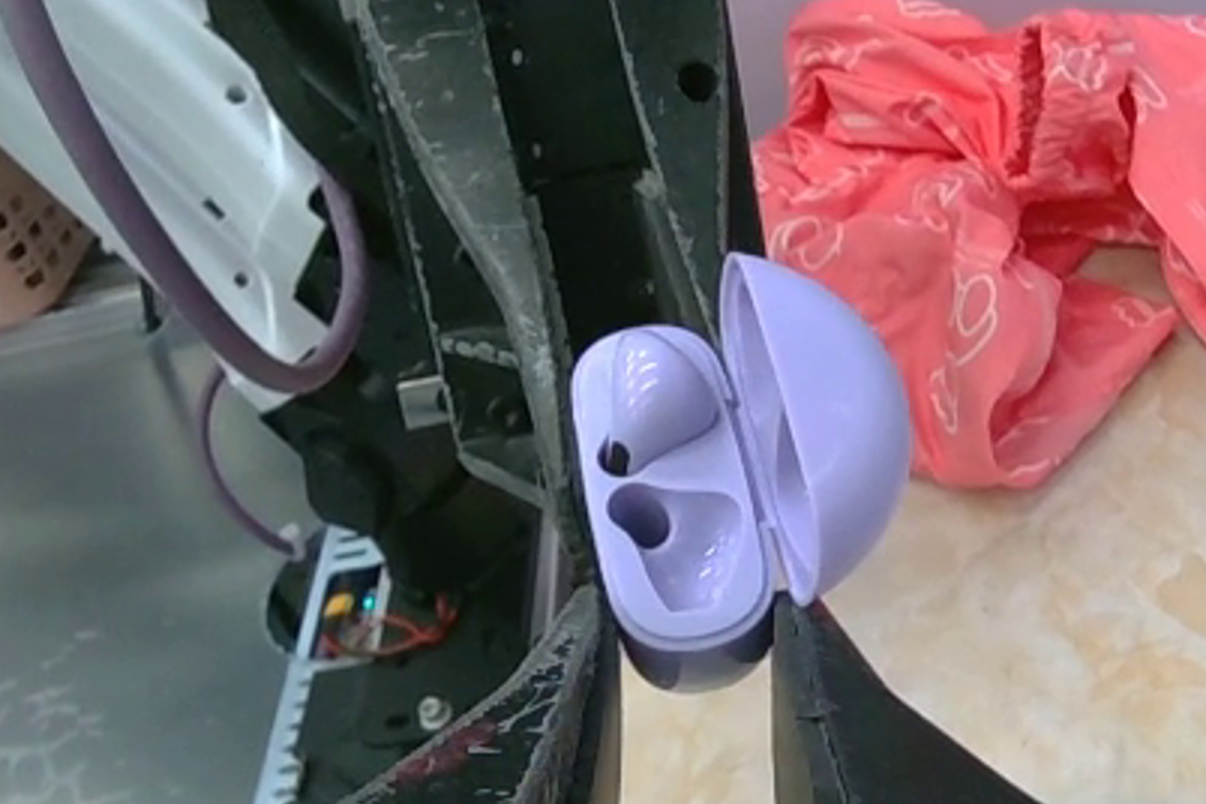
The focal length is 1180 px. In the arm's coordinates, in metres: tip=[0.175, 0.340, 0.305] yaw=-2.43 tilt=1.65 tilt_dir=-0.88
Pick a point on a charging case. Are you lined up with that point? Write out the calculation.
Charging case: at (778, 499)
Where the gripper would land if lowered vertically: (711, 616)
Gap right in the image ≈ 0.012 m
Gap up in the image ≈ 0.006 m
Image right, in the arm's axes = (cos(yaw), sin(yaw)) = (cos(-2.43), sin(-2.43)) = (-0.757, -0.653)
Image up, in the arm's axes = (-sin(yaw), cos(yaw)) = (0.653, -0.757)
Move = gap right × image right + gap up × image up = 0.012 × (-0.757, -0.653) + 0.006 × (0.653, -0.757) = (-0.005, -0.012) m
New position = tip + move = (0.175, 0.340) + (-0.005, -0.012) = (0.170, 0.328) m
Length of the move = √((-0.005)² + (-0.012)²) = 0.013 m
Lined up (within 0.02 m)? 0.013 < 0.02, so yes
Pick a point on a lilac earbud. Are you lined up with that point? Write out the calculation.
Lilac earbud: at (664, 403)
Where the gripper would land if lowered vertically: (711, 616)
Gap right in the image ≈ -0.001 m
Gap up in the image ≈ 0.018 m
Image right, in the arm's axes = (cos(yaw), sin(yaw)) = (cos(-2.43), sin(-2.43)) = (-0.757, -0.653)
Image up, in the arm's axes = (-sin(yaw), cos(yaw)) = (0.653, -0.757)
Move = gap right × image right + gap up × image up = -0.001 × (-0.757, -0.653) + 0.018 × (0.653, -0.757) = (0.013, -0.013) m
New position = tip + move = (0.175, 0.340) + (0.013, -0.013) = (0.188, 0.327) m
Length of the move = √(0.013² + (-0.013)²) = 0.018 m
Lined up (within 0.02 m)? 0.018 < 0.02, so yes
